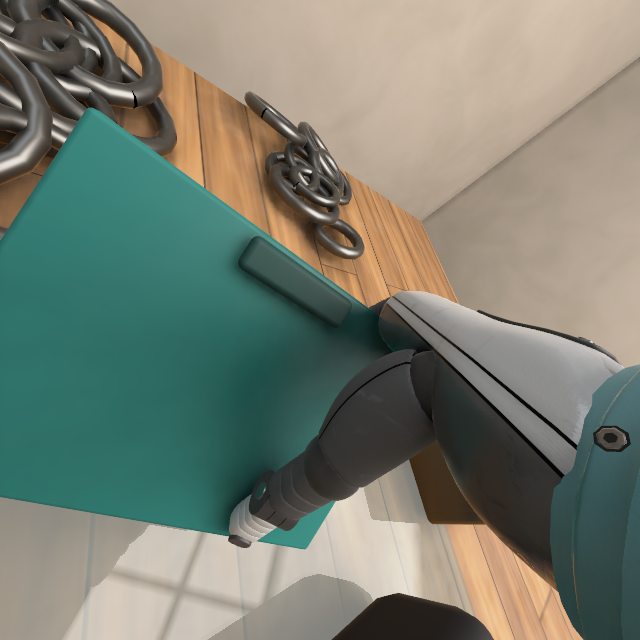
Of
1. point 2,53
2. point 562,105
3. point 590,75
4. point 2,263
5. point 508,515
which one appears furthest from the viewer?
point 562,105

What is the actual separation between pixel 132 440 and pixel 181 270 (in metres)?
0.065

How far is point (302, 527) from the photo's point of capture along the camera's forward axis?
5.66 inches

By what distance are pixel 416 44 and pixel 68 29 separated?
169.5 centimetres

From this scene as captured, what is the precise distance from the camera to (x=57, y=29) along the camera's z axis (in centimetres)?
27.3

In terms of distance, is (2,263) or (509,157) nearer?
(2,263)

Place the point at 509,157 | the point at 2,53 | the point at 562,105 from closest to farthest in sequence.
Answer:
the point at 2,53 → the point at 562,105 → the point at 509,157

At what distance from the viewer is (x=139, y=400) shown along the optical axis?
0.336 feet

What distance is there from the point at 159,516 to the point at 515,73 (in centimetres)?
242.7

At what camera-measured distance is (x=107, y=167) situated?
0.279 ft

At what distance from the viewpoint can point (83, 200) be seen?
3.33 inches

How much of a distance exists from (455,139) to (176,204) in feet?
7.866

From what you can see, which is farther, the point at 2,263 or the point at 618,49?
the point at 618,49

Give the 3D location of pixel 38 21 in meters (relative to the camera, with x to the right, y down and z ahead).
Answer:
(-0.259, -0.275, 0.260)

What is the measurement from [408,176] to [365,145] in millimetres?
491

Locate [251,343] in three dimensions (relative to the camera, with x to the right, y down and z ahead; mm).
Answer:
(-27, 9, 113)

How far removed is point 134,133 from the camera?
12.82 inches

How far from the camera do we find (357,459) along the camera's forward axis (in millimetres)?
86

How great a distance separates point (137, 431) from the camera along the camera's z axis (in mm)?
104

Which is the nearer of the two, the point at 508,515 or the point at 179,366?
the point at 508,515

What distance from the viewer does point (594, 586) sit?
38mm

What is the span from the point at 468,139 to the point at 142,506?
2518 mm

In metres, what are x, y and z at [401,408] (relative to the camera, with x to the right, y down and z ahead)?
(0.023, 0.025, 0.079)
